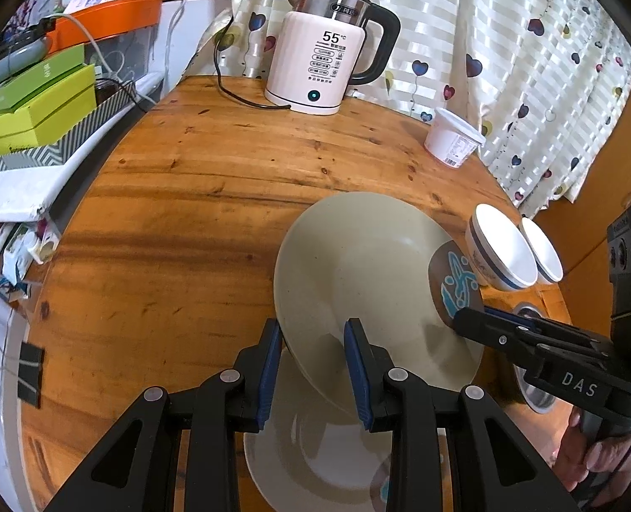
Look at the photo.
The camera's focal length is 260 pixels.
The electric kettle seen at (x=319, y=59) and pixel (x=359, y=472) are 49 cm apart.
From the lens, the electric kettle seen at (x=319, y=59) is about 32 cm away.
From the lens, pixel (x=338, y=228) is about 16 cm away.
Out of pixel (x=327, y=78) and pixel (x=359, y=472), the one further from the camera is pixel (x=327, y=78).
